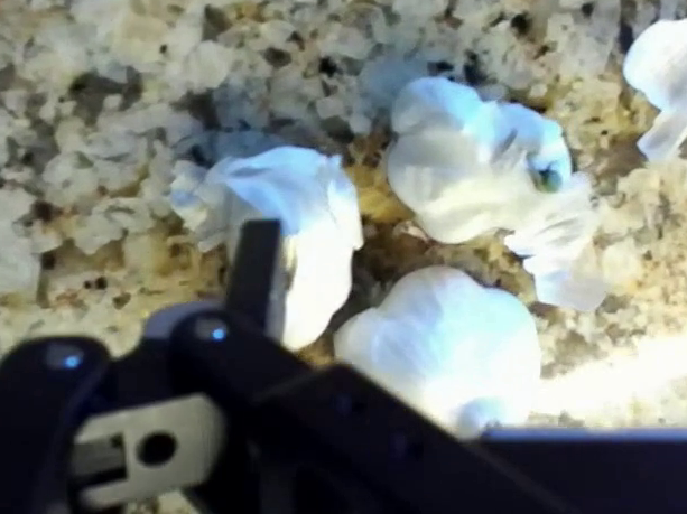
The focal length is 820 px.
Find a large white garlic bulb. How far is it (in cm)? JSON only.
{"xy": [444, 343], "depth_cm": 22.5}
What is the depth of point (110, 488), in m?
0.111
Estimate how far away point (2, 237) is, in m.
0.248
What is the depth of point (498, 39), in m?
0.245
